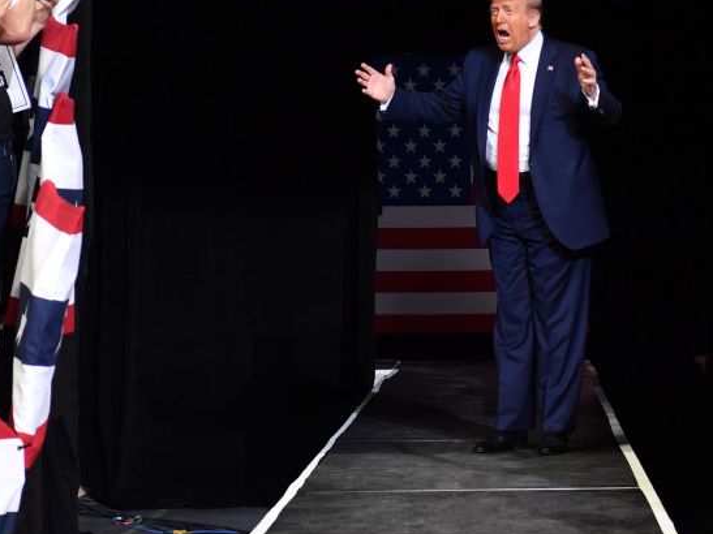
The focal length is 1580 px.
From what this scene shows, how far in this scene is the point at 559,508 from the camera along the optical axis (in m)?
5.07

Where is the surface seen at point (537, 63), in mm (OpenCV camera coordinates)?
(706, -797, 6119)

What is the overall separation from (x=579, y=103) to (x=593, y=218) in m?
0.46

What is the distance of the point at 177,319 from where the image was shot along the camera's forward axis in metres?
8.54

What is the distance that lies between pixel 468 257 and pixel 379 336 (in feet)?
2.76

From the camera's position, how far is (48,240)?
5189mm

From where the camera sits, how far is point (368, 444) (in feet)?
21.6

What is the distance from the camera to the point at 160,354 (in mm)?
8538

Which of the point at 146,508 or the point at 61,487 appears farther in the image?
the point at 146,508

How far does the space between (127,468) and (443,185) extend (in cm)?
365

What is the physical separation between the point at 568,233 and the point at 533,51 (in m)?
0.76

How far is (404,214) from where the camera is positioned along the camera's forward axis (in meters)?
11.3

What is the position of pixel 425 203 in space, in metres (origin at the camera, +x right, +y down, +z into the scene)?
(0.49, -0.45, 11.27)

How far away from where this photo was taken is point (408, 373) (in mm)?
9943

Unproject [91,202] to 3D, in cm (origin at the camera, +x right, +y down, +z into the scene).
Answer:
(-112, -28, 684)

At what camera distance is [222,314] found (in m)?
8.59

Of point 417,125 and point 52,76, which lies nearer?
point 52,76

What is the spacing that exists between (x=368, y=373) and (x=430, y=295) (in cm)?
243

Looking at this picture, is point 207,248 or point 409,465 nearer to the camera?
point 409,465

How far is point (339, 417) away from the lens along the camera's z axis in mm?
8765

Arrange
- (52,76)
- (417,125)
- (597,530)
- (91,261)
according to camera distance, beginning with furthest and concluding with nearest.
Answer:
(417,125)
(91,261)
(52,76)
(597,530)

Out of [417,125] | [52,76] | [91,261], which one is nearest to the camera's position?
[52,76]

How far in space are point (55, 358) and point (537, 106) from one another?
2074 millimetres
